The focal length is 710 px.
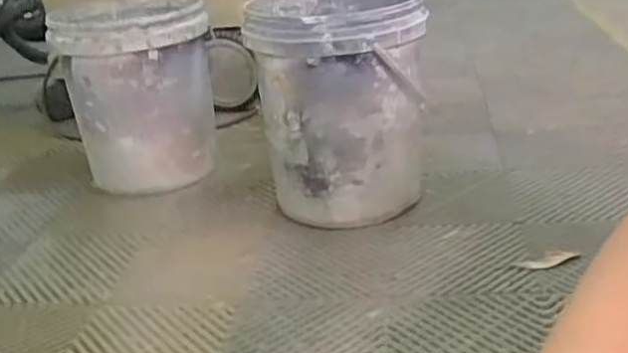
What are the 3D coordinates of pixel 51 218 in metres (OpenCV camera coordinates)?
(-0.453, 0.073, 1.260)

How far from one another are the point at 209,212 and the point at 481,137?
0.562 meters

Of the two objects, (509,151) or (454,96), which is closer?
(509,151)

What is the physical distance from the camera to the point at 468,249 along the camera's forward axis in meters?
1.040

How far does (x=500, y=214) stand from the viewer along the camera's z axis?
111.9 cm

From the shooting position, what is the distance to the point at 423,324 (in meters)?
0.890

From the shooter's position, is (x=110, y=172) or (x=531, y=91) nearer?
(x=110, y=172)

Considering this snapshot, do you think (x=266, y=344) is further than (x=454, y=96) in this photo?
No

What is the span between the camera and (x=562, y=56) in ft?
5.688

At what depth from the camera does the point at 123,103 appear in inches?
48.78

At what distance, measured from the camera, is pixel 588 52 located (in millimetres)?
1756

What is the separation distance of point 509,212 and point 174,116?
0.597 m

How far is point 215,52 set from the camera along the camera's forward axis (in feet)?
5.163

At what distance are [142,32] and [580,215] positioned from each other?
0.766 metres

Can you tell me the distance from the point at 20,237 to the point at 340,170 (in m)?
0.545

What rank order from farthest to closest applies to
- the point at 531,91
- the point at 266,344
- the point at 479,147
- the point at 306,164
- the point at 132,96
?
the point at 531,91 > the point at 479,147 > the point at 132,96 > the point at 306,164 > the point at 266,344

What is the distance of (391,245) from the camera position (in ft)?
3.565

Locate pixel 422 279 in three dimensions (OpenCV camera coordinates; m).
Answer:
(0.150, 0.143, 0.977)

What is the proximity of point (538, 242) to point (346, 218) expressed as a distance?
29.8cm

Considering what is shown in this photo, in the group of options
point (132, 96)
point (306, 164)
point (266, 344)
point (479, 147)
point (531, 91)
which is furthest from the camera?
point (531, 91)

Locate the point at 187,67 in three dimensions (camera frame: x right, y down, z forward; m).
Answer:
(-0.221, -0.192, 1.277)

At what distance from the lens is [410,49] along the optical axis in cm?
104.5

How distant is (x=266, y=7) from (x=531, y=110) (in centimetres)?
64.9
